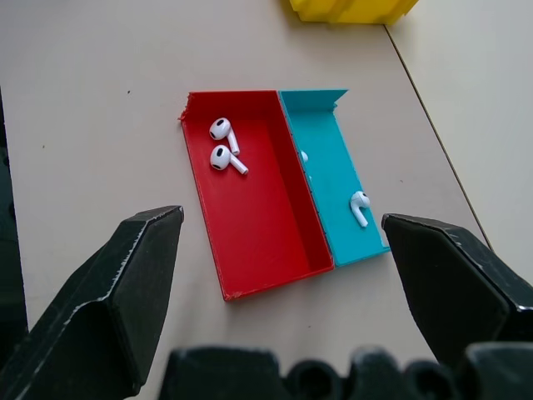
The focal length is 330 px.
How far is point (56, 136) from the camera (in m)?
0.23
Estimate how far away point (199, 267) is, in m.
0.23
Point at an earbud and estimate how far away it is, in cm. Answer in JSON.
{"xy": [221, 128], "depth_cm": 25.5}
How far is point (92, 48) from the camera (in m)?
0.26
